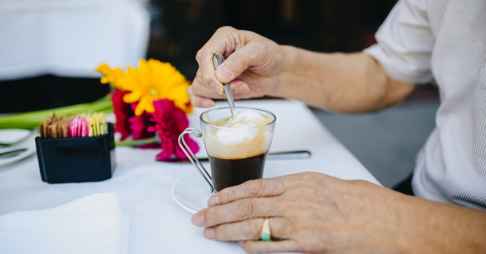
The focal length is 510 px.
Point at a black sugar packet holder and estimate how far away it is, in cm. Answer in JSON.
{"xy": [76, 157], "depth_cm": 58.9}
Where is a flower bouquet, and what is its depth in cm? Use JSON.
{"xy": [150, 106], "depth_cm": 67.6}
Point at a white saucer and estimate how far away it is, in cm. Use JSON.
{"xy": [200, 189], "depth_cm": 58.0}
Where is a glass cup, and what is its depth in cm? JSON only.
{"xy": [231, 145], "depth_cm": 55.2}
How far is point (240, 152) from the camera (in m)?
0.56
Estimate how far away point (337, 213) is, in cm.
49.8
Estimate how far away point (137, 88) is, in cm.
68.0
